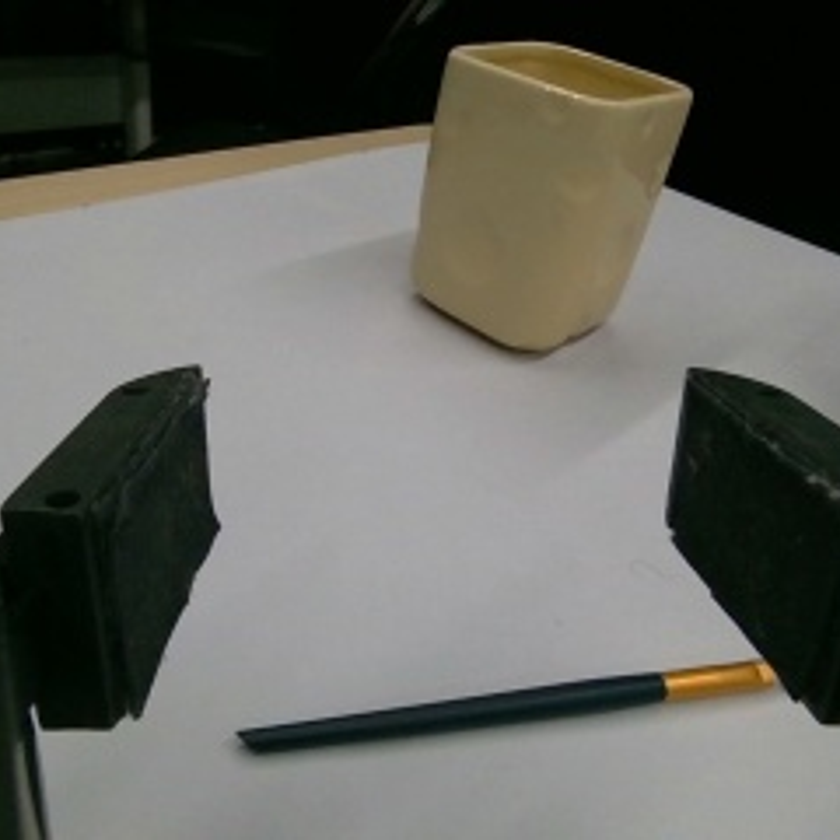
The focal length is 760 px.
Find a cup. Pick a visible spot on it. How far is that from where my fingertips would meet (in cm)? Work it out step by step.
Where the fingertips would meet: pixel (463, 463), depth ≈ 11.2 cm
Cup: pixel (558, 127), depth ≈ 27.3 cm
Forward = object depth - fingertip depth = 27.3 - 11.2 = 16.1 cm
Right of the fingertips ≈ 5.0 cm
Down from the fingertips ≈ -11.2 cm
Distance = √(forward² + right² + down²) = √(16.1² + 5.0² + (-11.2)²) = 20.2 cm
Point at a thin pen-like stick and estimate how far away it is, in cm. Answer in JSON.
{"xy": [614, 691], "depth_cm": 19.1}
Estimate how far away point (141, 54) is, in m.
1.563
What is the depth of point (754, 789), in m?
0.182
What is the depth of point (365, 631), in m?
0.203
